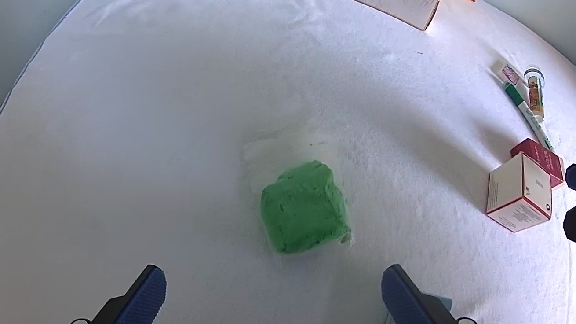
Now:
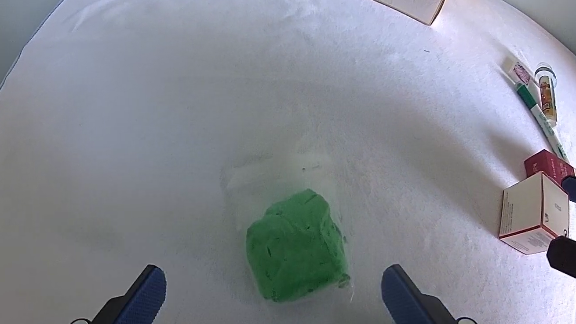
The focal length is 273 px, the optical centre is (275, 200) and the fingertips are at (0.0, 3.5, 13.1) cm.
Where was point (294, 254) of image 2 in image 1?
[303, 210]
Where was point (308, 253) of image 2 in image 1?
[315, 209]
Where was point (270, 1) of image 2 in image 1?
[281, 6]
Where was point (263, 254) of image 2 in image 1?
[275, 210]
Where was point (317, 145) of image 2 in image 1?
[323, 127]
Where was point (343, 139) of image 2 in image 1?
[345, 123]
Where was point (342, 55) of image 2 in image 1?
[345, 54]
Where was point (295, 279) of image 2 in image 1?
[303, 232]
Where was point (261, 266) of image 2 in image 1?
[274, 221]
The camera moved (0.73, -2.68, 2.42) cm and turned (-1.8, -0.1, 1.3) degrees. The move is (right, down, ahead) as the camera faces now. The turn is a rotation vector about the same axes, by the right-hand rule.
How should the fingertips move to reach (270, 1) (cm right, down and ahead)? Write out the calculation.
Match in image 1: (281, 6)
Lens distortion: too large to triangulate
Depth ~ 21.9 cm
Right of the camera ~ -0.5 cm
Down from the camera ~ -19.8 cm
From the fingertips = (right, down, depth) - fingertips = (-0.5, -19.8, 21.9) - (0.0, 3.5, 13.1) = (-0.5, -23.3, 8.8) cm
If I closed now, would that point be between the fingertips? no
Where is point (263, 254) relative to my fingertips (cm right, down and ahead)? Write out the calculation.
Match in image 1: (275, 210)
Lens distortion: small
Corrected for the turn = (275, 210) rotated by (1.8, 0.1, -1.3) degrees = (276, 201)
Parallax in y = 201 - 254 = -53 px
Pixels from centre = 201 - 200 = 1 px
Depth = (focal length * move down - pixels from centre * move ahead) / parallax = (273 * (-2.68) - 1 * 2.42) / (-53) = (-731.64 - 2.42) / (-53) = -734.06 / (-53) = 13.9 cm
Right of the camera = (x - centre x) * depth / focal length = (263 - 275) * 13.9 / 273 = -0.6 cm
Down from the camera = (y - centre y) * depth / focal length = (254 - 200) * 13.9 / 273 = 2.7 cm
From the fingertips = (right, down, depth) - fingertips = (-0.6, 2.7, 13.9) - (0.0, 3.5, 13.1) = (-0.6, -0.8, 0.8) cm
If I closed now, would that point be between the fingertips? maybe
